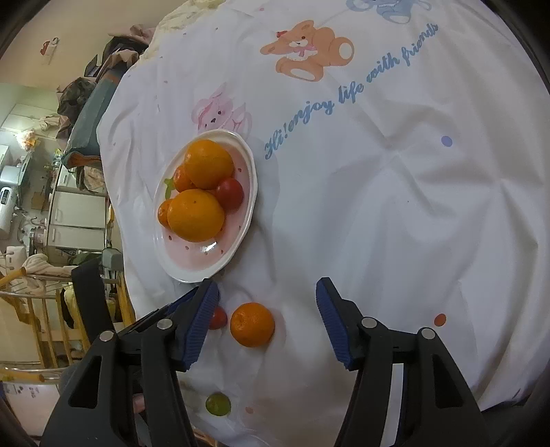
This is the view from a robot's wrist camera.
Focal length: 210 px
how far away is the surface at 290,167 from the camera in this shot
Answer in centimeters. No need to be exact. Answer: 19 cm
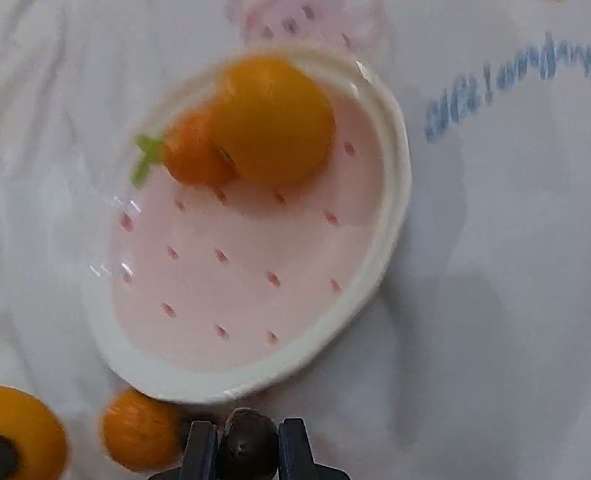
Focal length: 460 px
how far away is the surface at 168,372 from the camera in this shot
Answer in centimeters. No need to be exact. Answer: 21 cm
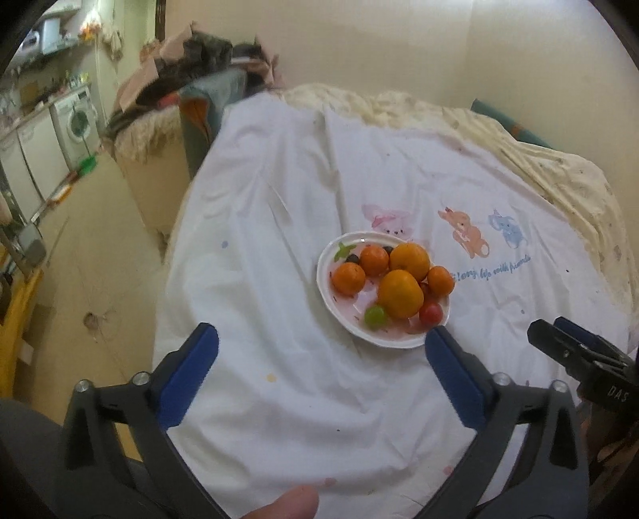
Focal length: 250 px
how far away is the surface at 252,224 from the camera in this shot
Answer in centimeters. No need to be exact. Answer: 36 cm
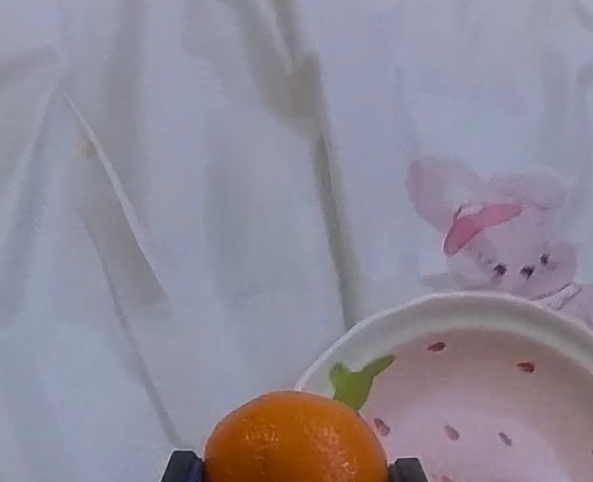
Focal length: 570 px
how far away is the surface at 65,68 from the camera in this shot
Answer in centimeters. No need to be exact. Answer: 33 cm
